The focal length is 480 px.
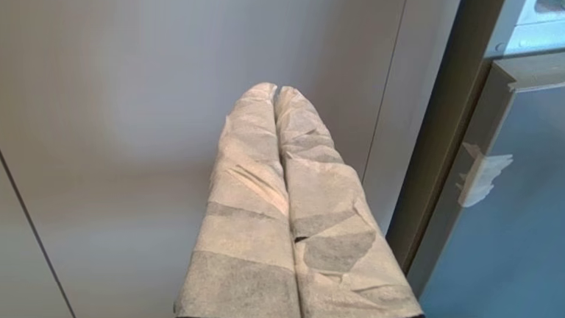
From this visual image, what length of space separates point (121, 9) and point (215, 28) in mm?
93

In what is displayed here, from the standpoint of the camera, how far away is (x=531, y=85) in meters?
0.544

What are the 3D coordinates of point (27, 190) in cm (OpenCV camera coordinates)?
(-30.3, 3.7, 54.3)

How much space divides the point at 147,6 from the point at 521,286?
2.652 ft

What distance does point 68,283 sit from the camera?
0.694 metres

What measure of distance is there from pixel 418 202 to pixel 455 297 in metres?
0.213

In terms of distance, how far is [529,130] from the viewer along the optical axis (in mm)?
592

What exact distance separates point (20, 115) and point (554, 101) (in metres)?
0.579

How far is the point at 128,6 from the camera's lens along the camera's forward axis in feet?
1.390

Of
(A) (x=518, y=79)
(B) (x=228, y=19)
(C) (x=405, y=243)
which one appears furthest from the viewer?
(C) (x=405, y=243)

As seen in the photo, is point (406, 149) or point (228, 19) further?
point (406, 149)

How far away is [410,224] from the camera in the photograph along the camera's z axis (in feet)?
2.660

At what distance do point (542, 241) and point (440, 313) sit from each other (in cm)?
21.8

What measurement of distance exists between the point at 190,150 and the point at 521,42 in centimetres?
40.8

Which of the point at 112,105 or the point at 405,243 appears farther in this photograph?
the point at 405,243

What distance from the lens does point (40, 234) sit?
60.3 cm

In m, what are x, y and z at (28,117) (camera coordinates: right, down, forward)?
(-0.266, -0.043, 0.474)

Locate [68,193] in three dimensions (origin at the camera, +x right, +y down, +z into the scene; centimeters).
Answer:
(-26.3, 4.2, 56.6)

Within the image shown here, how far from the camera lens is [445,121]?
663 mm

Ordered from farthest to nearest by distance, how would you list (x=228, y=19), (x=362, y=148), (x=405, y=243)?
(x=405, y=243)
(x=362, y=148)
(x=228, y=19)

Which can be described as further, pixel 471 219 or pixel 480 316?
pixel 480 316

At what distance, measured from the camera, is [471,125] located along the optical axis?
622 mm

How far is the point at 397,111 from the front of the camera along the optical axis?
63.8 cm
